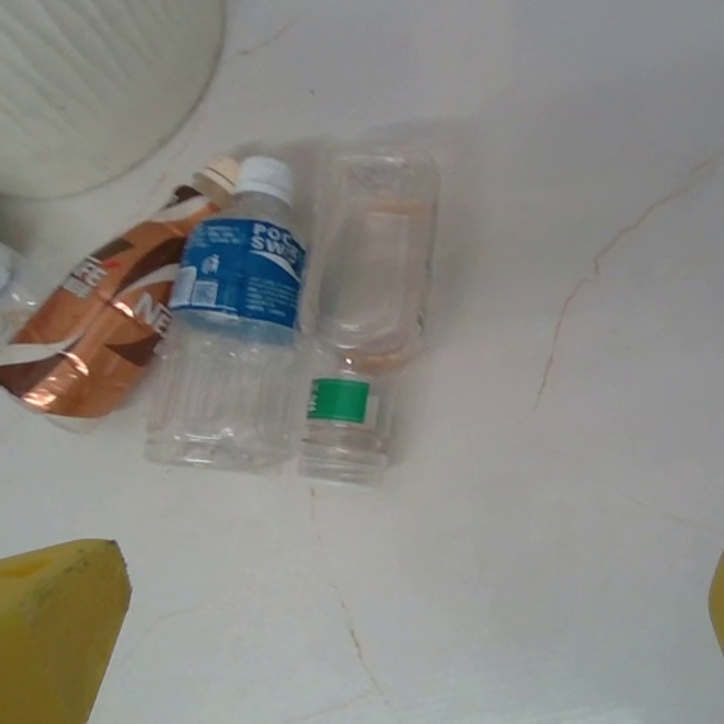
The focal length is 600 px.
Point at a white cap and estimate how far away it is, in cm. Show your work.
Pixel: (264, 174)
Edge pixels: (240, 172), (293, 183)
Apparent span = √((293 - 240)² + (183 - 172)²) = 54 px
Physical span ≈ 2.7 cm
Distance from the camera = focal length × physical span / apparent span = 600 × 2.7 / 54 = 30.0 cm
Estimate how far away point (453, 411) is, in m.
0.306
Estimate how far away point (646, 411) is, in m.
0.293
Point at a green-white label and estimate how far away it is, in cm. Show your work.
Pixel: (341, 400)
Edge pixels: (337, 419), (341, 379)
Apparent span = √((341 - 337)² + (419 - 379)²) = 40 px
Physical span ≈ 1.8 cm
Distance from the camera = focal length × physical span / apparent span = 600 × 1.8 / 40 = 27.0 cm
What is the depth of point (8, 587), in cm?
7.4
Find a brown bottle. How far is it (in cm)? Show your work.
Pixel: (79, 355)
Edge pixels: (34, 408), (236, 174)
Apparent span = √((236 - 34)² + (408 - 174)²) = 309 px
Physical span ≈ 15.6 cm
Distance from the camera = focal length × physical span / apparent span = 600 × 15.6 / 309 = 30.3 cm
